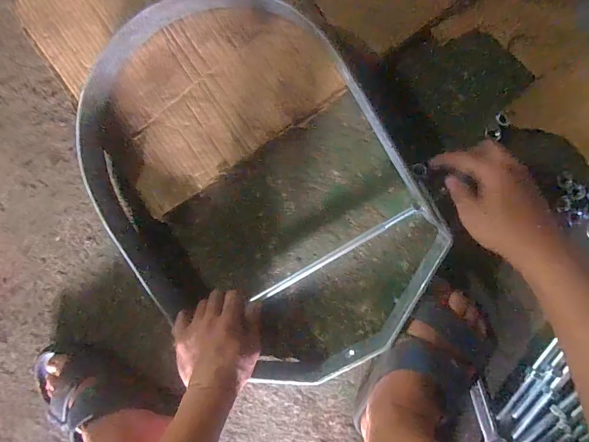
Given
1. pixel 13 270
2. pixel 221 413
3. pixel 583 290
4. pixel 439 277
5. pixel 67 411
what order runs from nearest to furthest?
pixel 583 290 < pixel 221 413 < pixel 439 277 < pixel 67 411 < pixel 13 270

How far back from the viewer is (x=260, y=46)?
0.436 metres

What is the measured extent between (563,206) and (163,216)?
515mm

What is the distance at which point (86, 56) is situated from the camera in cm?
46.8

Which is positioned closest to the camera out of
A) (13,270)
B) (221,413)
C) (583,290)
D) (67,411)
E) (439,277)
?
(583,290)

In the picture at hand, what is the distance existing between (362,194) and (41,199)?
485 millimetres

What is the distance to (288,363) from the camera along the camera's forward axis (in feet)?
1.620

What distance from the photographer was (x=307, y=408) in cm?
50.6

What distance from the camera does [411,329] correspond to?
42.2 cm

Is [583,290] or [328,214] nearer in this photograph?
[583,290]

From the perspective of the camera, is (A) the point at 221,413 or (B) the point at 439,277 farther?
(B) the point at 439,277

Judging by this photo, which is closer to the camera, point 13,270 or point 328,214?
point 328,214

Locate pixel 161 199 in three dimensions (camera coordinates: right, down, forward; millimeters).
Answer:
(-185, -30, 465)

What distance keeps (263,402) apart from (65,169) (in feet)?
1.513

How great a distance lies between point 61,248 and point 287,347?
378 millimetres

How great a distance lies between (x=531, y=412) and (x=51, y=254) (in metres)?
0.717

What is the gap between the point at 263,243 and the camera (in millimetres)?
475

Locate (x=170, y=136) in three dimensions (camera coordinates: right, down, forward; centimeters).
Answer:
(-17.0, -11.6, 45.9)

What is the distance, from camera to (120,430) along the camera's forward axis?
0.436 meters

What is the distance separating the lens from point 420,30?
41.1 cm

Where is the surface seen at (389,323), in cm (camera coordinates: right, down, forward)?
(12.9, 13.9, 46.2)

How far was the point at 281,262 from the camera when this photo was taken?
47.4 cm

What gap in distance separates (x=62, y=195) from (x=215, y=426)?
1.300ft
